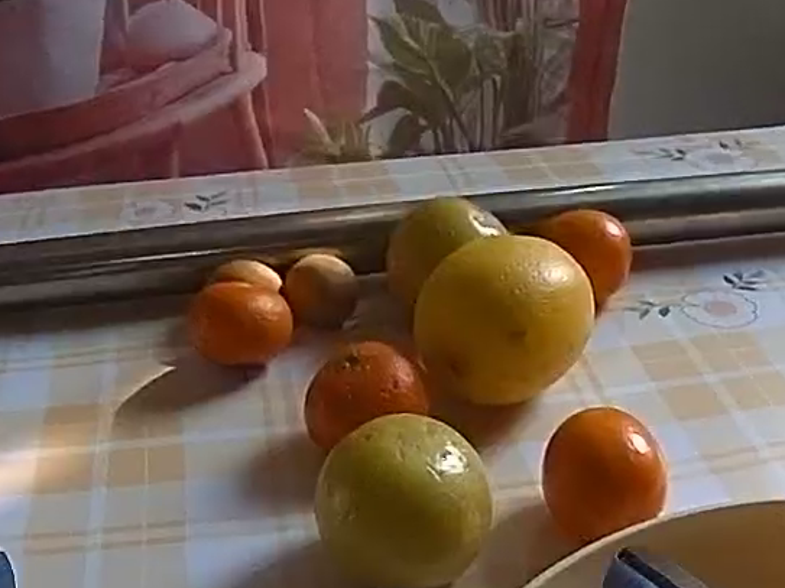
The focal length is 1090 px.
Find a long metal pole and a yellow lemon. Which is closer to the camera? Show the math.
Long metal pole: at (78, 269), depth ≈ 42.0 cm
Yellow lemon: at (505, 314), depth ≈ 33.0 cm
Depths: 33.0 < 42.0
Closer to the camera: yellow lemon
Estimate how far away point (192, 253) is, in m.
0.42
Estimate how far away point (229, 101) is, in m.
0.84
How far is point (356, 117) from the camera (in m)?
0.96
